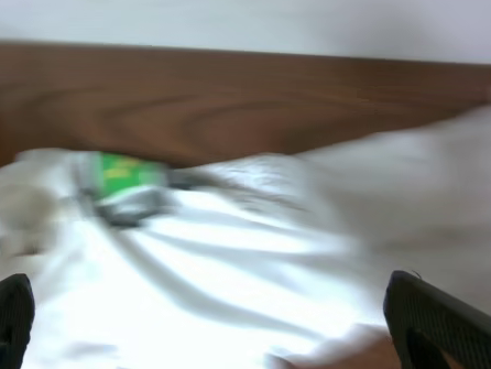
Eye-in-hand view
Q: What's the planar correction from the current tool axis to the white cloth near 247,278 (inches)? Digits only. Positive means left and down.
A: -1.3, 5.0
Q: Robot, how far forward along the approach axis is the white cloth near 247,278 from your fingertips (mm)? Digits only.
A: 156
